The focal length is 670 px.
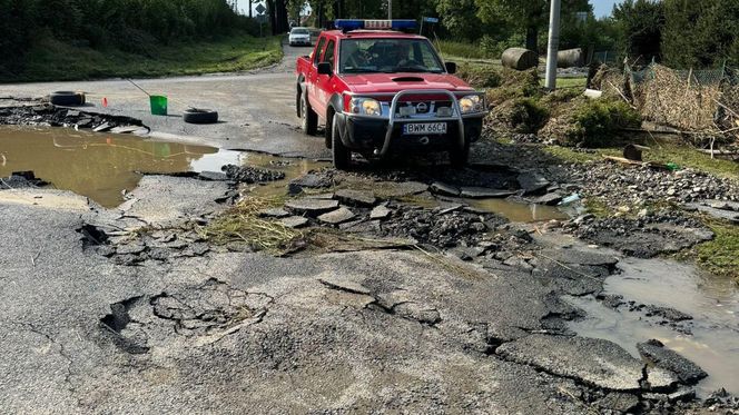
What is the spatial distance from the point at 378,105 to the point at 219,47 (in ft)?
131

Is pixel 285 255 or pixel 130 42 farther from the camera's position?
pixel 130 42

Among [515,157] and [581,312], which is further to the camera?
[515,157]

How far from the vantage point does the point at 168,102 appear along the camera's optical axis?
57.2ft

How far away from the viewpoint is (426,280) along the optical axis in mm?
5781

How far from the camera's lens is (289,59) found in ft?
128

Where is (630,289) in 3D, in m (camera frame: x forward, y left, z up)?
(5.82, -2.25, -0.71)

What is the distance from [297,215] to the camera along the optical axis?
7605mm

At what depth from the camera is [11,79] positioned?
23.4 meters

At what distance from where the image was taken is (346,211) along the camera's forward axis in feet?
25.3

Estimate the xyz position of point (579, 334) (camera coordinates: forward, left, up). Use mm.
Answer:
(4906, -1526, -923)

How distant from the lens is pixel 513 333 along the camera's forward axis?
4.82 meters

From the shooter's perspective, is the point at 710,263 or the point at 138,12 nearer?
the point at 710,263

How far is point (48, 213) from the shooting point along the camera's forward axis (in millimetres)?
7355

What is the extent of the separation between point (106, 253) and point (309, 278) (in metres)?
2.03

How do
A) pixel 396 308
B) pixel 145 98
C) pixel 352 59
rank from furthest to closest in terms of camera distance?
pixel 145 98 → pixel 352 59 → pixel 396 308

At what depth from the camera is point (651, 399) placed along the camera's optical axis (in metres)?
4.02

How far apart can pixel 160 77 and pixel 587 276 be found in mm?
24347

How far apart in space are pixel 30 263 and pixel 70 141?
736 centimetres

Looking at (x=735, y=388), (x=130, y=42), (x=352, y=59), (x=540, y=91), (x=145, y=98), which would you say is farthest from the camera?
(x=130, y=42)

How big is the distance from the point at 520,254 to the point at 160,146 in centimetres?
784

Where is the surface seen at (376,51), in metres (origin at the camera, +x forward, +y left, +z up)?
(10.51, -0.11, 2.43)

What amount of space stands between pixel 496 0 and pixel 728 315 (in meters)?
30.7
